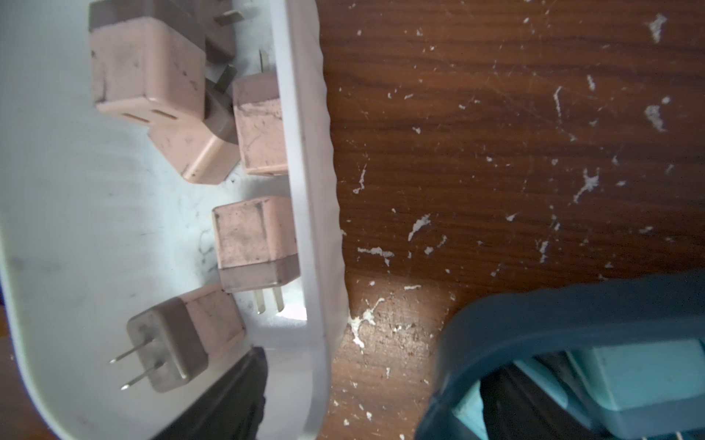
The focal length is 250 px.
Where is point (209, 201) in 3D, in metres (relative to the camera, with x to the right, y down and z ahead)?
(-0.099, -0.012, 0.164)

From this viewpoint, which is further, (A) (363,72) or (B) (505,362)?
(A) (363,72)

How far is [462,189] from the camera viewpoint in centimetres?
13.6

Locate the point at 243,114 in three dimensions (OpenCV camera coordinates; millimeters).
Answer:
(-58, -50, 125)

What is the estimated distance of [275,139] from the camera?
0.402 feet

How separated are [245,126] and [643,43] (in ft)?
0.634

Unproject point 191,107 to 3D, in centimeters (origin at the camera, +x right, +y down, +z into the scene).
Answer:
(-8.2, -5.2, 12.1)

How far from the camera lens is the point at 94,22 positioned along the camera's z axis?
4.32 inches

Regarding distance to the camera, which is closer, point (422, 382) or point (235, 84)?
point (235, 84)

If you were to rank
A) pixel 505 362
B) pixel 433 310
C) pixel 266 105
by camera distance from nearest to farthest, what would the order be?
pixel 505 362
pixel 266 105
pixel 433 310

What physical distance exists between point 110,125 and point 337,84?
0.143 meters

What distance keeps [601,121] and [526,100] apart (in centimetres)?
3.5

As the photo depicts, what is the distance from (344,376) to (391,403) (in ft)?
0.107

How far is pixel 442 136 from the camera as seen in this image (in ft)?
0.445

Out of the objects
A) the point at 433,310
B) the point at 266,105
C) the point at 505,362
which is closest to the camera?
the point at 505,362

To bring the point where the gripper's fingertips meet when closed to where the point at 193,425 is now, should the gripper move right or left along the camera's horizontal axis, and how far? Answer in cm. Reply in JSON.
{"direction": "left", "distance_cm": 4.2}

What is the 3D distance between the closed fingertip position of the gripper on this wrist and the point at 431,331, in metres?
0.064

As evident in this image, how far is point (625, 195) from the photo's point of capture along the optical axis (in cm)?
12.1

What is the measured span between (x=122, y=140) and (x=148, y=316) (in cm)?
10.8

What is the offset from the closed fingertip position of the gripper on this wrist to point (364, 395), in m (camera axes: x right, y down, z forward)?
(-0.001, 0.052, 0.062)

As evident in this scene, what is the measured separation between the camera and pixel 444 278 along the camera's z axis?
0.462 ft

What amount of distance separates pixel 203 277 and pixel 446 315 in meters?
0.161

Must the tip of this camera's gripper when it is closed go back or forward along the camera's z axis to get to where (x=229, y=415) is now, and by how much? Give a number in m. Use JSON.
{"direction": "back", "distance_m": 0.026}

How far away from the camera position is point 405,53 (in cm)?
13.6

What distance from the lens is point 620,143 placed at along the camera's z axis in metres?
0.120

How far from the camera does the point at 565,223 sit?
0.416 ft
